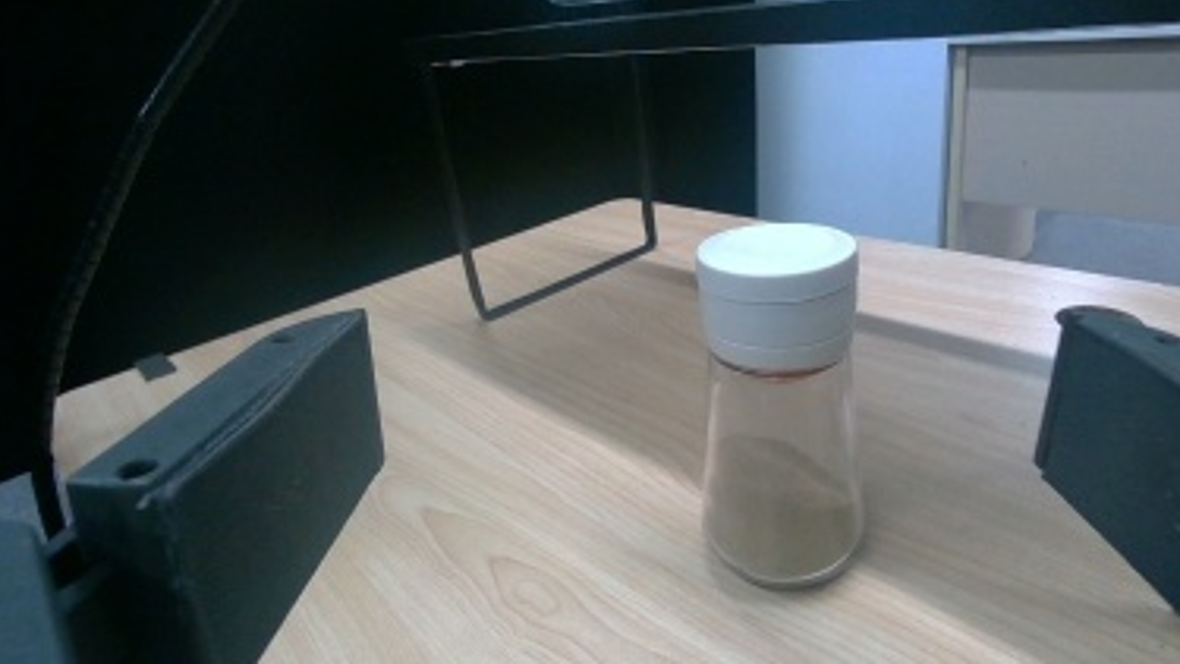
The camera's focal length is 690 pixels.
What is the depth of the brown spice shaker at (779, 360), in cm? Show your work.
Actual span ≈ 16.6 cm
Edges: (776, 224), (784, 586)
Span in pixels = √((784 - 776)² + (586 - 224)²) = 362 px
Depth = focal length × actual span / span in pixels = 690 × 16.6 / 362 = 31.6 cm
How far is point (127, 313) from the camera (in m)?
1.181
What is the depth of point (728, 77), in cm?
195.4
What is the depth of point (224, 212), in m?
1.249
